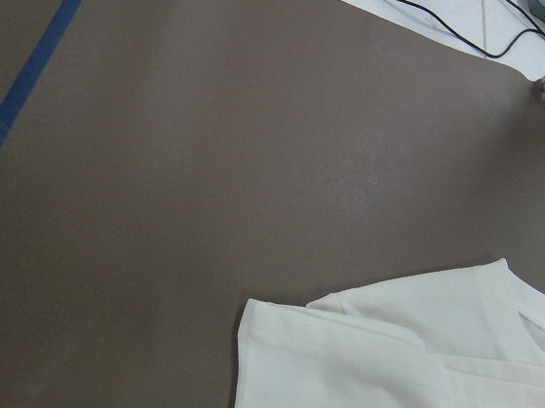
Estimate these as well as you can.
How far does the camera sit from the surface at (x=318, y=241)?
27.3 centimetres
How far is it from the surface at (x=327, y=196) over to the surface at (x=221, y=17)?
14.9 centimetres
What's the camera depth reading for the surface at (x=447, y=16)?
58.2 centimetres
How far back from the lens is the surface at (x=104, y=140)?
25.8 centimetres
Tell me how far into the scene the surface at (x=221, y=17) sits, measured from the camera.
32.2 centimetres
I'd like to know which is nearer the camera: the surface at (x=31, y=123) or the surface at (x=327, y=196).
the surface at (x=31, y=123)
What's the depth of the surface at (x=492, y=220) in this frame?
32.3 centimetres
